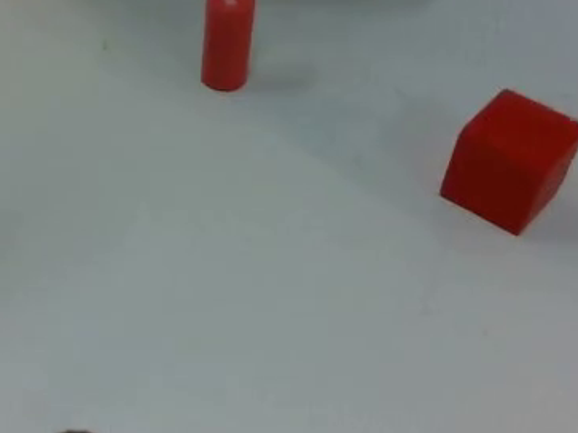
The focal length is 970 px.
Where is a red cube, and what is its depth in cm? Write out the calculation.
Location: (516, 150)
Edge pixels: (482, 217), (538, 102)
Apparent size = sqrt((538 - 482)**2 + (217 - 102)**2) = 128 px
Real size ~ 6.6 cm
Distance = focal length * real size / apparent size = 970 * 6.6 / 128 = 50.0 cm
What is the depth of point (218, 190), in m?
0.548
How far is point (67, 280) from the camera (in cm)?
50.4
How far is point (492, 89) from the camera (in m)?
0.607
